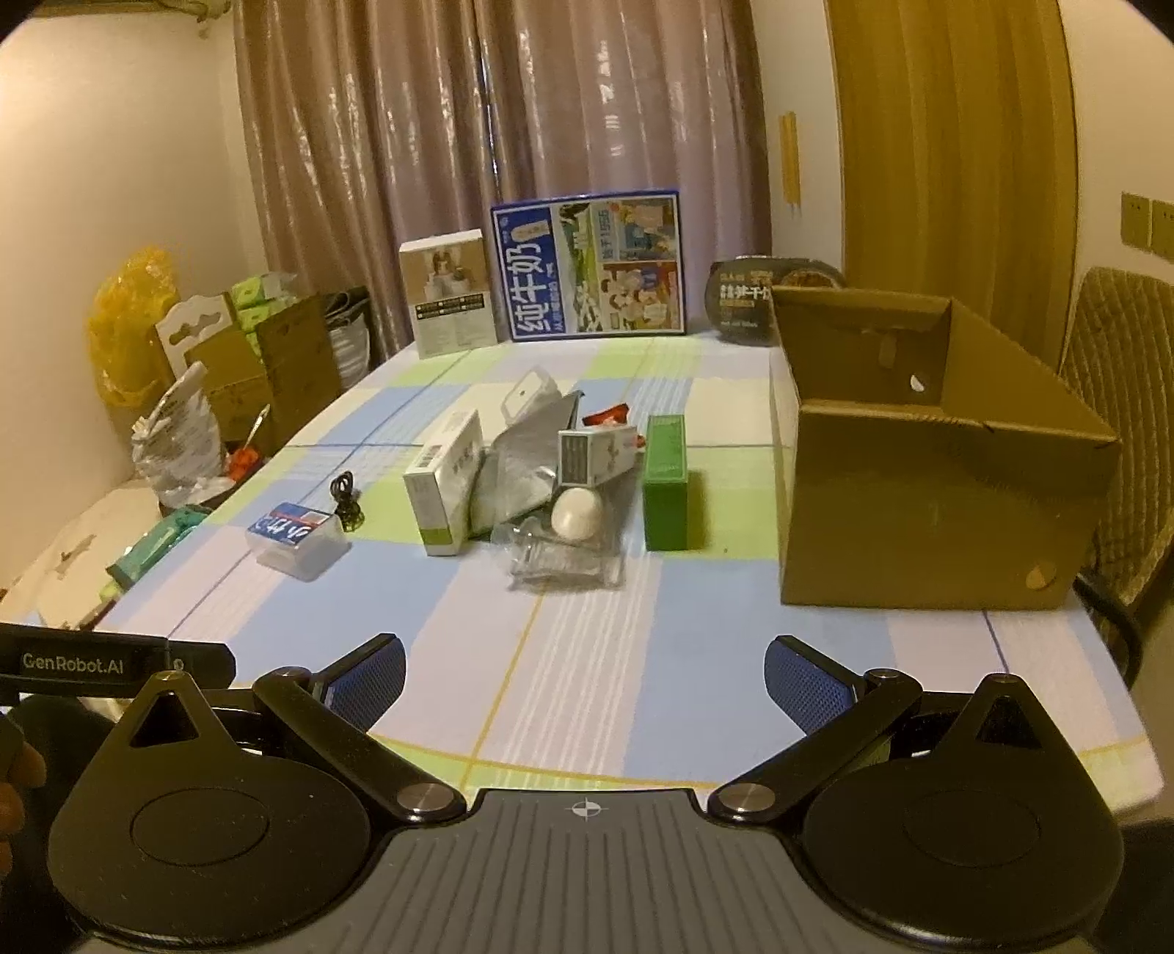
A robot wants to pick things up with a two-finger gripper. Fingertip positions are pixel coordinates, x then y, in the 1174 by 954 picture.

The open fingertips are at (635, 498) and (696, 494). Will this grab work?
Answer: Yes

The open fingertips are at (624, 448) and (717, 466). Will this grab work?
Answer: No

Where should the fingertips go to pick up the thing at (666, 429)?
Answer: [[632, 481], [699, 480]]

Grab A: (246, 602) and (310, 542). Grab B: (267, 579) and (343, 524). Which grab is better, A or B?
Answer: B

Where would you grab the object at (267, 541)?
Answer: [[291, 582], [354, 528]]

